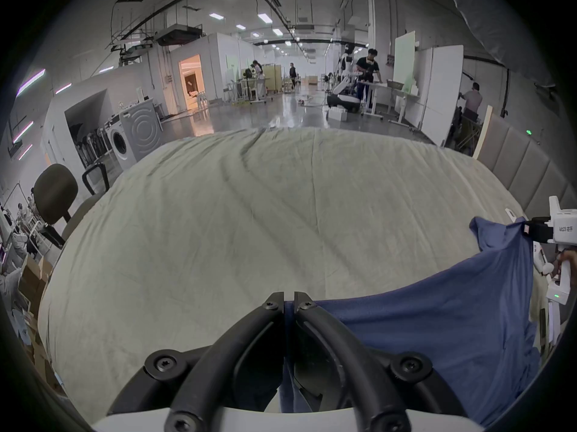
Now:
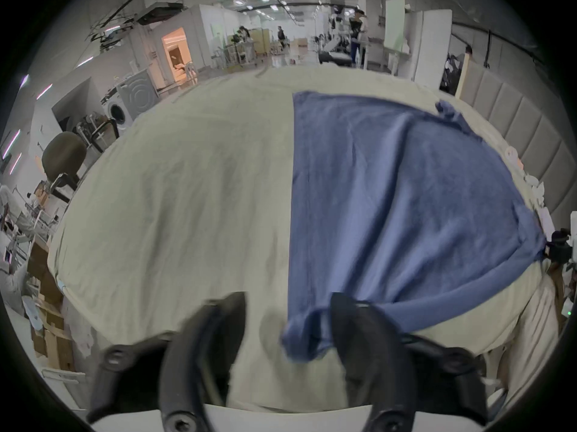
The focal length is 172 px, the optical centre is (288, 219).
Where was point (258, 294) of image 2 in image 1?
out of view
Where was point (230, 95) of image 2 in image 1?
[196, 195]
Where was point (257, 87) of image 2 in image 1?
[232, 182]
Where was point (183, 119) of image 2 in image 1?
[139, 234]
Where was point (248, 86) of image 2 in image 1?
[222, 176]
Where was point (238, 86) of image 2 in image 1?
[213, 170]
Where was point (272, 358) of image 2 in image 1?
out of view
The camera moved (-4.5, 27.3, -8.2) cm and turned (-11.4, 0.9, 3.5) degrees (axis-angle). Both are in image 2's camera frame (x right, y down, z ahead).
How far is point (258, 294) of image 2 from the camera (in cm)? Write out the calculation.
Match in image 1: out of view, so can't triangulate
Depth by eye ≈ 13.8 cm
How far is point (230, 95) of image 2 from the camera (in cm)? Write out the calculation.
Match in image 1: (196, 195)
Lens distortion: too large to triangulate
Depth by eye ≈ 42.9 cm
